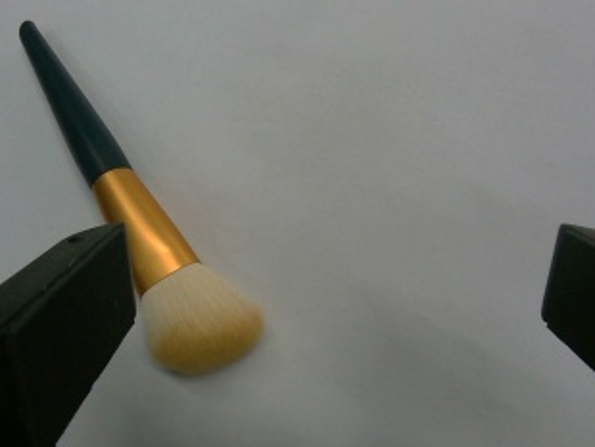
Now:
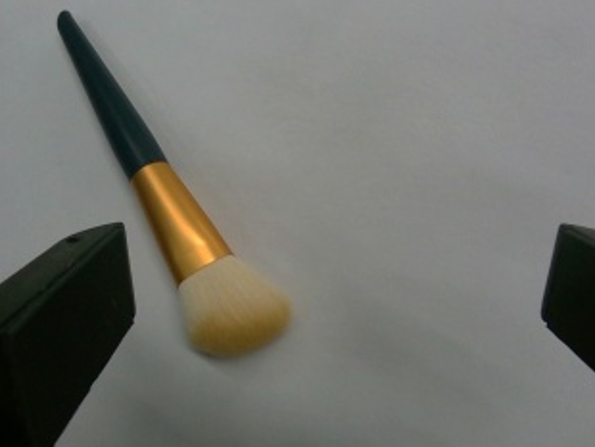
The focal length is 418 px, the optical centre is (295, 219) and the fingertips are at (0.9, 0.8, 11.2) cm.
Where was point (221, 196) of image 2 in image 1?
[190, 203]
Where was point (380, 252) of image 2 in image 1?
[360, 257]
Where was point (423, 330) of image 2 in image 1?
[409, 339]
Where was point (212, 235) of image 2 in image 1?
[177, 242]
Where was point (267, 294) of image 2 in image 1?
[237, 303]
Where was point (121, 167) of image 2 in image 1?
[82, 174]
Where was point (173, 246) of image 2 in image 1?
[135, 254]
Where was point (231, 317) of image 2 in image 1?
[196, 329]
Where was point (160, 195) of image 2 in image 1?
[123, 202]
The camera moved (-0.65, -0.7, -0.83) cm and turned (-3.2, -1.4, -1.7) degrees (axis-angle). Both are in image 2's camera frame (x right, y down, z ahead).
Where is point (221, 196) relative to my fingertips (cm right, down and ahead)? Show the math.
Match in image 1: (190, 203)
Lens distortion: small
Without the rotation = (190, 203) rotated by (3.2, 1.4, 1.7) degrees = (201, 177)
Shift in x = 201 - 221 = -20 px
Pixels from centre = 201 - 295 = -94 px
Depth = (focal length × move right - pixels from centre × move ahead) / shift = (418 × (-0.65) - (-94) × (-0.83)) / (-20) = (-271.7 - 78.02) / (-20) = -349.72 / (-20) = 17.5 cm
Right of the camera = (x - centre x) × depth / focal length = (221 - 295) × 17.5 / 418 = -3.1 cm
Down from the camera = (y - centre y) × depth / focal length = (196 - 219) × 17.5 / 418 = -1.0 cm
Offset = (right, down, depth) - fingertips = (-3.1, -1.0, 17.5) - (0.9, 0.8, 11.2) = (-4.0, -1.8, 6.3) cm
If I closed now, would that point be between the fingertips? no
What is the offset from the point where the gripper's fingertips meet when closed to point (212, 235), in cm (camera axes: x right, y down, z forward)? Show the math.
Match in image 1: (177, 242)
Lens distortion: small
Without the rotation = (177, 242) rotated by (3.2, 1.4, 1.7) degrees = (188, 215)
Shift in x = 188 - 212 = -24 px
Pixels from centre = 188 - 295 = -107 px
Depth = (focal length × move right - pixels from centre × move ahead) / shift = (418 × (-0.65) - (-107) × (-0.83)) / (-24) = (-271.7 - 88.81) / (-24) = -360.51 / (-24) = 15.0 cm
Right of the camera = (x - centre x) × depth / focal length = (212 - 295) × 15.0 / 418 = -3.0 cm
Down from the camera = (y - centre y) × depth / focal length = (235 - 219) × 15.0 / 418 = 0.6 cm
Offset = (right, down, depth) - fingertips = (-3.0, 0.6, 15.0) - (0.9, 0.8, 11.2) = (-3.9, -0.2, 3.8) cm
If I closed now, would that point be between the fingertips? no
